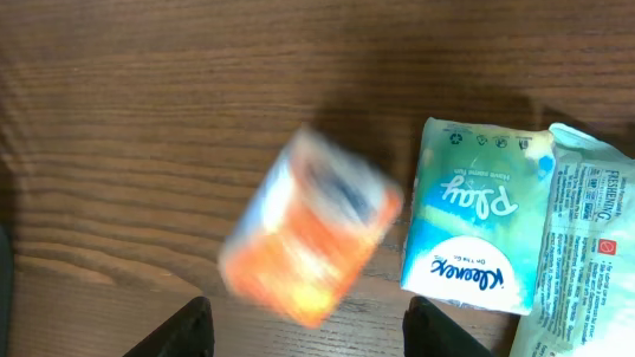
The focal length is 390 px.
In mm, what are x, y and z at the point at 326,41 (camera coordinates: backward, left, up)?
(-205, -5, 73)

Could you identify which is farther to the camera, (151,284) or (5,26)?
(5,26)

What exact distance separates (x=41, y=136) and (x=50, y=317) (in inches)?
4.67

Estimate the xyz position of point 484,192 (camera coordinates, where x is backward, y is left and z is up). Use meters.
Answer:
(-0.155, -0.066, -0.005)

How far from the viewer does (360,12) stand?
202mm

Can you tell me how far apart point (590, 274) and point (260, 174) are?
0.503 ft

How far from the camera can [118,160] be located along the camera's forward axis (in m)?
0.232

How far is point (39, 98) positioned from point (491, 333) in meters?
0.303

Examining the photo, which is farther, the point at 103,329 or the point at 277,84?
the point at 103,329

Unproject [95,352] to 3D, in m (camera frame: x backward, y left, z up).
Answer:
(-0.232, 0.139, -0.109)

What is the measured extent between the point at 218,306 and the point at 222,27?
0.523ft

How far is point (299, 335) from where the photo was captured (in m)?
0.203

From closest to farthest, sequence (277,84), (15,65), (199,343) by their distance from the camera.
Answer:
1. (199,343)
2. (277,84)
3. (15,65)

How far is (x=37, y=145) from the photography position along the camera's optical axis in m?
0.248

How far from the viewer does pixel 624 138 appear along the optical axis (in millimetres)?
173

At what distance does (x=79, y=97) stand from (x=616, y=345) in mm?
300

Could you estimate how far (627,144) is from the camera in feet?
0.567

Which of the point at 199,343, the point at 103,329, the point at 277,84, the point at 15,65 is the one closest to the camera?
the point at 199,343

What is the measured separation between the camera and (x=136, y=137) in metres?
0.230

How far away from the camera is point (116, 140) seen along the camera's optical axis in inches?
9.19

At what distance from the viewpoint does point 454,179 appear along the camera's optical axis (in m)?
0.158

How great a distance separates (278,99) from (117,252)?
0.136 meters

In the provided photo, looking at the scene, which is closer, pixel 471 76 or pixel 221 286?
pixel 471 76
